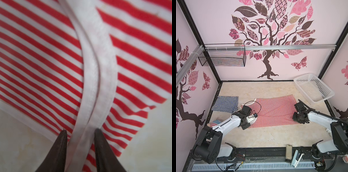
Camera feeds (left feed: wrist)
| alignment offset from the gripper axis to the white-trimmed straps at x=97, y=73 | 1.6 centimeters to the right, then 5.7 centimeters up. |
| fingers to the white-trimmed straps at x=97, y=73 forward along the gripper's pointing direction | 1.4 centimeters. |
